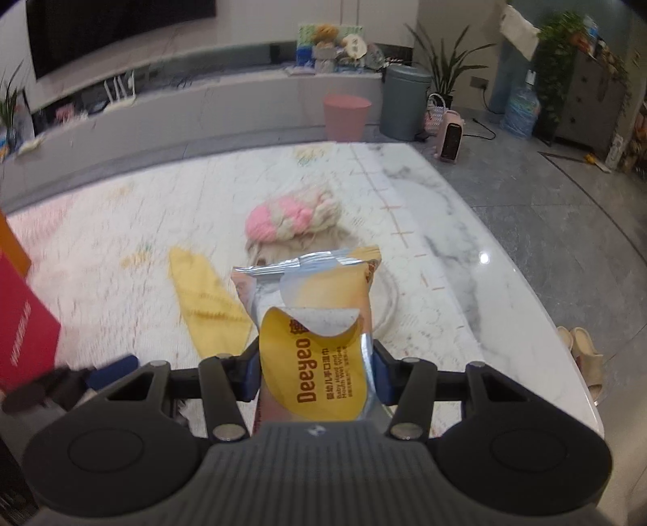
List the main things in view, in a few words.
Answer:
Gripper, snack bag, yellow cloth, pink-and-white bundle, table, bins, plants, TV, shoes
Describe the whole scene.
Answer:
A black gripper is in front of a shiny bag with a yellow label, over a white marbled table with a light cover. A yellow cloth and a pink-and-white braided item also lie on the table. Behind it are a TV, a low ledge, two bins, plants and a grey tiled floor.
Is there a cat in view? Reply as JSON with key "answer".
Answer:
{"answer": "no"}
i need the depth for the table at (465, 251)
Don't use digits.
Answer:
thirty-two centimetres
